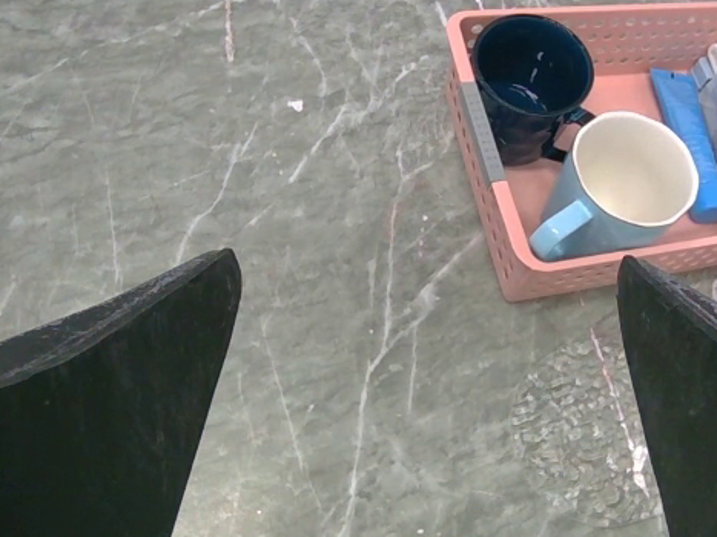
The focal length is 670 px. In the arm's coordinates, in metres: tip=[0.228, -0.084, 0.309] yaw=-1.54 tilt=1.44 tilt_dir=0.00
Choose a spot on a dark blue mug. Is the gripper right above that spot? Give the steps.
Dark blue mug: pixel (533, 68)
Going straight down, the gripper lands at: (334, 472)
Gap right in the picture ~ 0.119 m
Gap up in the picture ~ 0.289 m
Picture right, in the arm's axes = (cos(yaw), sin(yaw)) = (cos(-1.54), sin(-1.54)) = (0.031, -1.000)
Picture up, in the arm's axes = (-sin(yaw), cos(yaw)) = (1.000, 0.031)
Move = gap right * picture right + gap up * picture up = 0.119 * (0.031, -1.000) + 0.289 * (1.000, 0.031) = (0.293, -0.110) m
Target = tip + move = (0.228, -0.084) + (0.293, -0.110) = (0.521, -0.194) m
Length of the move = sqrt(0.293**2 + (-0.110)**2) = 0.313 m
Lined up (within 0.02 m)? 0.313 >= 0.02, so no
